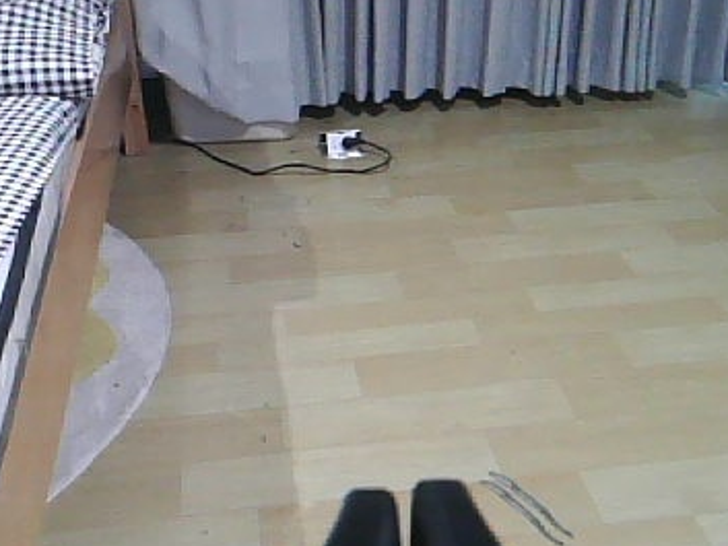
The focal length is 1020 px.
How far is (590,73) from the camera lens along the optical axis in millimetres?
3053

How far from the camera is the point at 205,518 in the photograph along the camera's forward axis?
58.29 inches

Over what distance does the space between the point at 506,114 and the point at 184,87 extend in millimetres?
945

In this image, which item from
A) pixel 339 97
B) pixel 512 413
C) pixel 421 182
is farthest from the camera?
pixel 339 97

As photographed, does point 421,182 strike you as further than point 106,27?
Yes

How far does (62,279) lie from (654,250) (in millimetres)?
1322

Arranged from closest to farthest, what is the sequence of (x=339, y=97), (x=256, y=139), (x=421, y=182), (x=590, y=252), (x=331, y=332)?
1. (x=331, y=332)
2. (x=590, y=252)
3. (x=421, y=182)
4. (x=256, y=139)
5. (x=339, y=97)

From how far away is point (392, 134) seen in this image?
287.7cm

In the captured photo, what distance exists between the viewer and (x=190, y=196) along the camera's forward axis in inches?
99.29

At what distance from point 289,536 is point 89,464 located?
14.00 inches

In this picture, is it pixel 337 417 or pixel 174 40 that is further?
pixel 174 40

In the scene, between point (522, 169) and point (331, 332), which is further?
point (522, 169)

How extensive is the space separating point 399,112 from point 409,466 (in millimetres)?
1657

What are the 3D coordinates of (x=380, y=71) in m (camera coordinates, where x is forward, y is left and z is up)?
(2.953, -0.050, 0.579)

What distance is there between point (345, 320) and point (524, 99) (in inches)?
55.24

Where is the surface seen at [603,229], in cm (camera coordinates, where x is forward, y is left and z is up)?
(231.6, -54.6, 9.8)

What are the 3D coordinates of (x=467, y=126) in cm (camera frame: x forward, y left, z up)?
(292.2, -29.7, 41.7)

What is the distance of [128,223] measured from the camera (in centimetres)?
239.0

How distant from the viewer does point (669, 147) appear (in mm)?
2766

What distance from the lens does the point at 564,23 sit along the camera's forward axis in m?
2.943

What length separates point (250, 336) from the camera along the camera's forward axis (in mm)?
1932

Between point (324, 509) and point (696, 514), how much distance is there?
54.0 centimetres

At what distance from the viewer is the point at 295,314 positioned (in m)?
2.002
